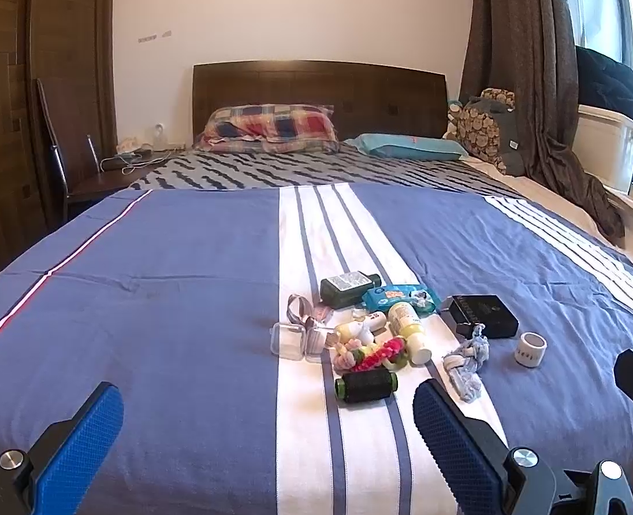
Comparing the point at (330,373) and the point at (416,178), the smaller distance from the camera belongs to the point at (330,373).
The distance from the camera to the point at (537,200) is 116.6 centimeters.
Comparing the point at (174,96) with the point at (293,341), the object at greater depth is the point at (174,96).
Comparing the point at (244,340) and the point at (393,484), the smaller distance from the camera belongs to the point at (393,484).
